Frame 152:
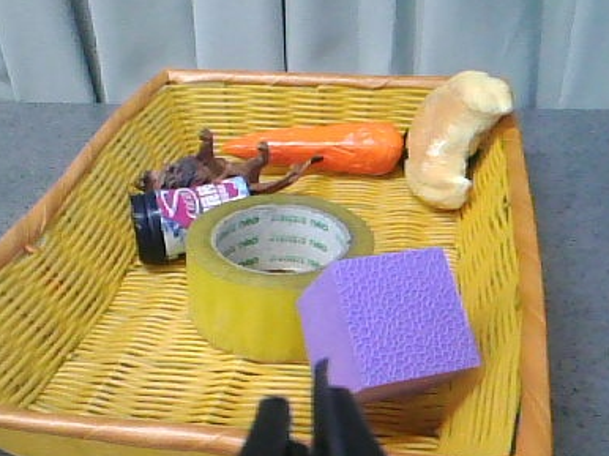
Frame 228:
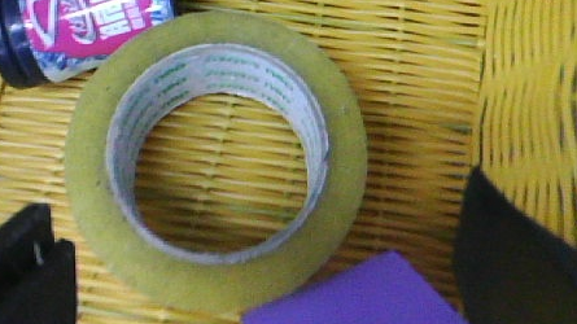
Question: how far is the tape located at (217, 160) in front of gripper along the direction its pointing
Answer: 0.154 metres

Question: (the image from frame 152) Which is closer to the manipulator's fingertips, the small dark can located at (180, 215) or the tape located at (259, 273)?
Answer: the tape

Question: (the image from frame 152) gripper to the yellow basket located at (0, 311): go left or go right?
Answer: left

